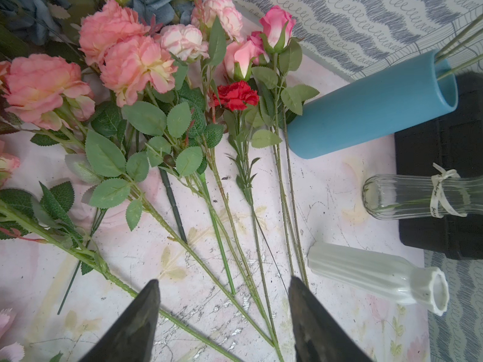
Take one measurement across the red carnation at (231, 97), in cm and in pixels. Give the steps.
Actual size ~ 6.2 cm
Opposite edges: (214, 101), (256, 92)
Size in pixels = sqrt((256 - 214)**2 + (101 - 92)**2) = 43 px
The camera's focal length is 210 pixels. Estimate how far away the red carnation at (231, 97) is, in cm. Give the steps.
Distance from the camera = focal length * actual size / size in pixels = 210 * 6.2 / 43 = 30.3 cm
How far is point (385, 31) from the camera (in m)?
0.42
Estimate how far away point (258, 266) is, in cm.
34.6
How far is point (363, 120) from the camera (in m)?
0.28
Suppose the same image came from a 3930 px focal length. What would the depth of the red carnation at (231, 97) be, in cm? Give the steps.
Distance from the camera = focal length * actual size / size in pixels = 3930 * 6.2 / 43 = 566.7 cm
